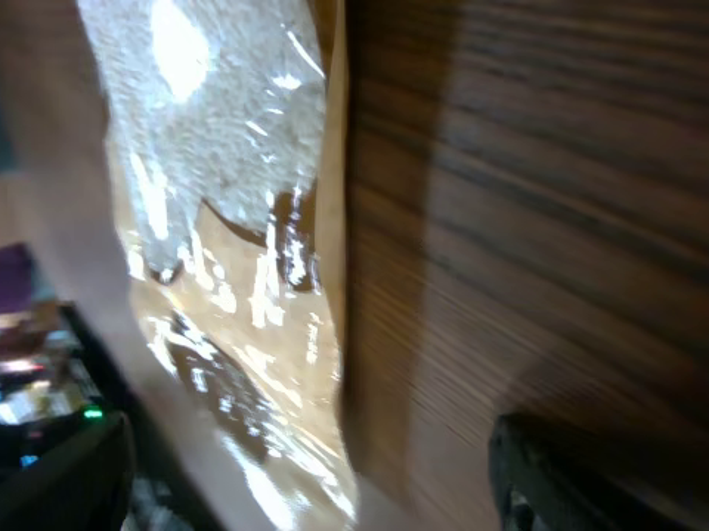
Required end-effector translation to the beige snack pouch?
To get to the beige snack pouch: 2.4cm to the left, 6.5cm up and 6.6cm forward.
